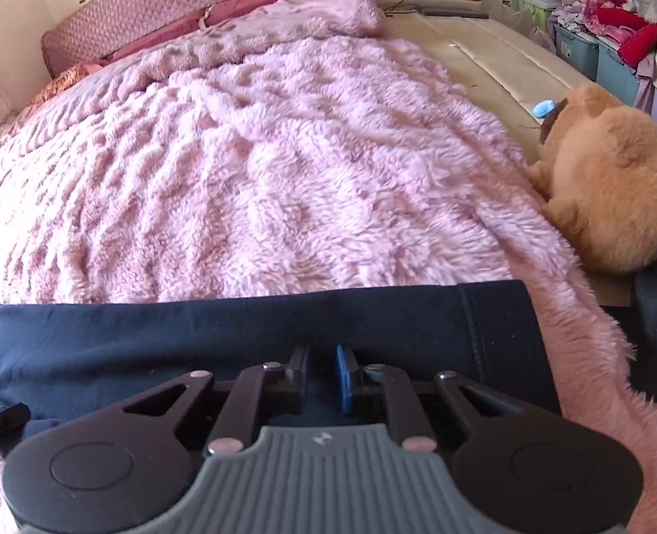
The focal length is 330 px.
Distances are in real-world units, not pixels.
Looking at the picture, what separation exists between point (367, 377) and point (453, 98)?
0.36 metres

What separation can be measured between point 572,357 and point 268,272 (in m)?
0.20

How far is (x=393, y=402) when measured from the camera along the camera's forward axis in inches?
2.88

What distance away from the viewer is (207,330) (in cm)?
17.3

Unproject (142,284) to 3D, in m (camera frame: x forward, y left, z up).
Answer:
(0.244, 0.154, -0.014)

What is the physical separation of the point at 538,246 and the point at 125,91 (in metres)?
0.89

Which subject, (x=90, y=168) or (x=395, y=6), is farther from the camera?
(x=395, y=6)

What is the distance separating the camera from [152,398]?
0.07m

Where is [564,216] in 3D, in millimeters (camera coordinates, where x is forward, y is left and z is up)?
(213, -188, 41)

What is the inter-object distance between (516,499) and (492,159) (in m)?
0.31

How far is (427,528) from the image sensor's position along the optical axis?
3.7cm

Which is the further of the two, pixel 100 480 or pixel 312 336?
pixel 312 336

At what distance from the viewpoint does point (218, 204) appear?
0.936 ft

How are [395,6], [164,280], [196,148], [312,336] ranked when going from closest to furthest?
[312,336] < [164,280] < [196,148] < [395,6]

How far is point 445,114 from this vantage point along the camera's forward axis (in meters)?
0.32

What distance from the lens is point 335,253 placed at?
0.21 metres

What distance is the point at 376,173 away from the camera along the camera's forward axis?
239 mm
